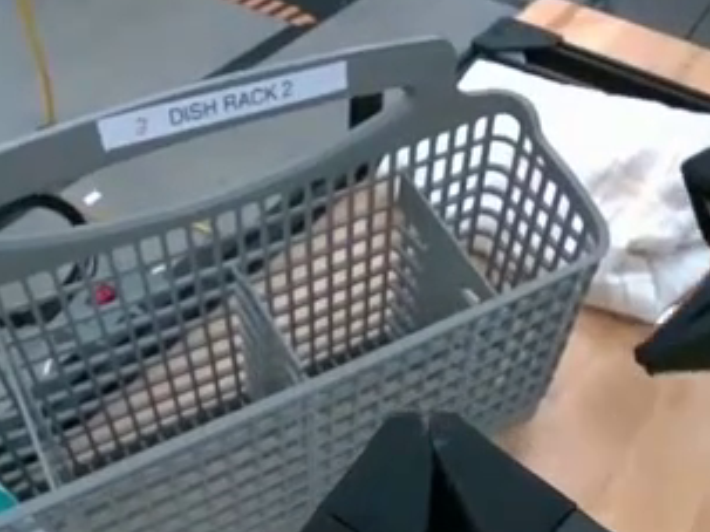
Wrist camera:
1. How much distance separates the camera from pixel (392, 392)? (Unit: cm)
Maybe 32.2 cm.
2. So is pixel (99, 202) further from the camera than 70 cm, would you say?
Yes.
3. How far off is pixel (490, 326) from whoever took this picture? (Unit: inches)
That's 13.0 in.
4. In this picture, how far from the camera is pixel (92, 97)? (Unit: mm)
Somewhere near 2023 mm.
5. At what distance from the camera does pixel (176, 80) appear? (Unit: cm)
It's roughly 207.9 cm from the lens.
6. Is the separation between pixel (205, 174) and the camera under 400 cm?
Yes.
